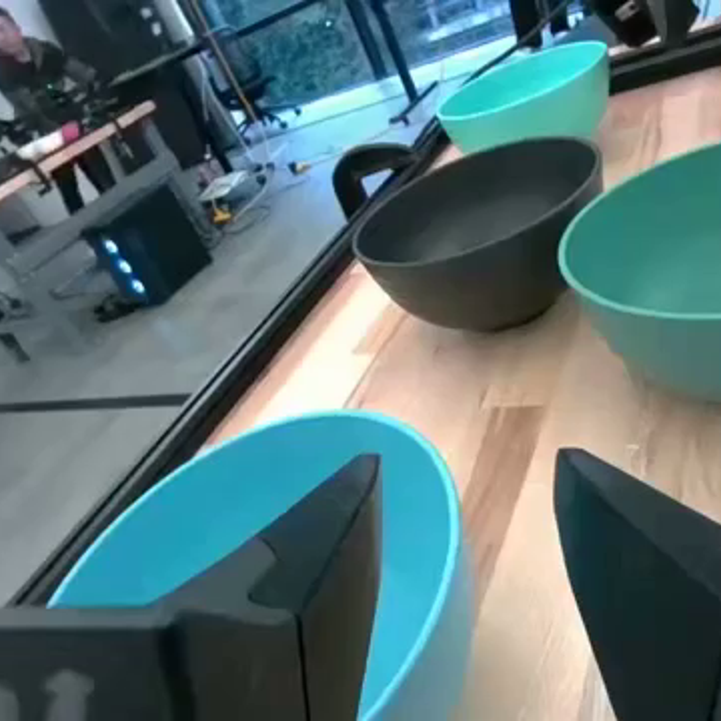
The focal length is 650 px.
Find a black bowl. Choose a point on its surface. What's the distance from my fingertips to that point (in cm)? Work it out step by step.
Where the fingertips would meet: at (464, 480), depth ~ 11.0 cm
Black bowl: at (485, 203), depth ~ 43.8 cm
Forward = object depth - fingertip depth = 43.8 - 11.0 = 32.8 cm
Right of the fingertips ~ 4.5 cm
Down from the fingertips ~ -12.9 cm
Straight-line distance = sqrt(forward**2 + right**2 + down**2) = sqrt(32.8**2 + 4.5**2 + (-12.9)**2) = 35.5 cm
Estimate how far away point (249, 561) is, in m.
0.068
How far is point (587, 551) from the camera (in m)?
0.090
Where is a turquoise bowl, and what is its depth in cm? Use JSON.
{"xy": [539, 99], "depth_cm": 50.6}
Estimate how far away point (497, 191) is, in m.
0.435
